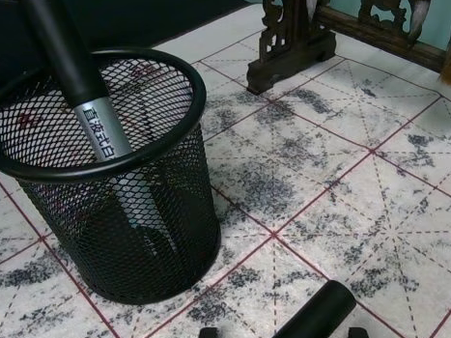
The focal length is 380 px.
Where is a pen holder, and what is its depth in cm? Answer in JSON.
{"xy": [146, 255], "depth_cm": 17.4}
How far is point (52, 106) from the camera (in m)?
0.182
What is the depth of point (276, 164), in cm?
26.7
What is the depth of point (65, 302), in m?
0.202
